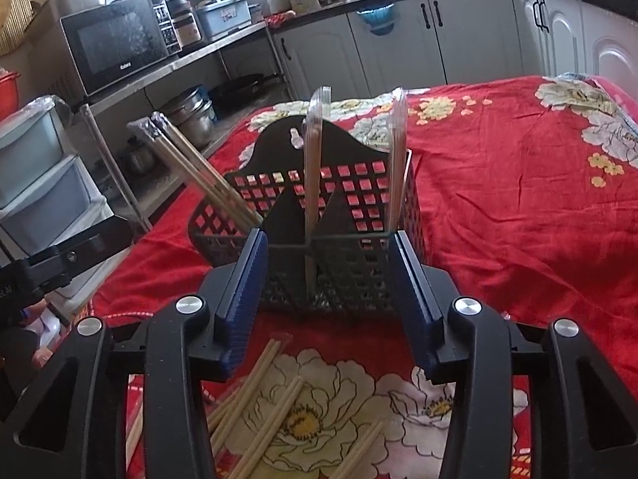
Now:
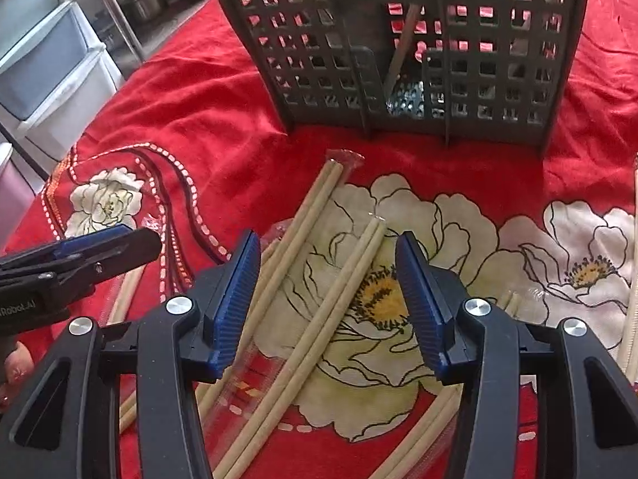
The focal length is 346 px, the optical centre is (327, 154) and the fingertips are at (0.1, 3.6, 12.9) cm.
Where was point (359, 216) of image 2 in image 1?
[288, 374]
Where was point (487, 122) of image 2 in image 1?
[374, 312]
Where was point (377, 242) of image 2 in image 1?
[297, 390]
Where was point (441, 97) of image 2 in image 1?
[339, 299]
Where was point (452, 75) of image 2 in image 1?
[339, 288]
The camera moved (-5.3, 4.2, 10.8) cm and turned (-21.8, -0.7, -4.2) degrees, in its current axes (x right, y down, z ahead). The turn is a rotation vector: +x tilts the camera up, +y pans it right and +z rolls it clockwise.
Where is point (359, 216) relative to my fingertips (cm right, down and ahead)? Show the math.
Match in image 1: (288, 374)
Lens distortion: too large to triangulate
Estimated depth ~ 17.4 cm
Right of the camera = (x - centre x) * depth / focal length = (359 - 327) * 17.4 / 346 = 1.6 cm
Down from the camera = (y - centre y) * depth / focal length = (216 - 154) * 17.4 / 346 = 3.1 cm
Offset = (right, down, depth) - fingertips = (1.6, 3.1, 17.4) - (0.1, 3.6, 12.9) = (1.5, -0.5, 4.5) cm
If I closed now, would that point be between the fingertips? no
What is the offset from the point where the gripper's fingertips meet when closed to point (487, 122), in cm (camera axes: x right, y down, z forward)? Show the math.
Match in image 1: (374, 312)
Lens distortion: too large to triangulate
Estimated depth ~ 17.6 cm
Right of the camera ~ 8.8 cm
Down from the camera ~ -1.8 cm
Offset = (right, down, depth) - fingertips = (8.8, -1.8, 17.6) - (0.1, 3.6, 12.9) = (8.7, -5.4, 4.7) cm
If I closed now, would that point be between the fingertips? no
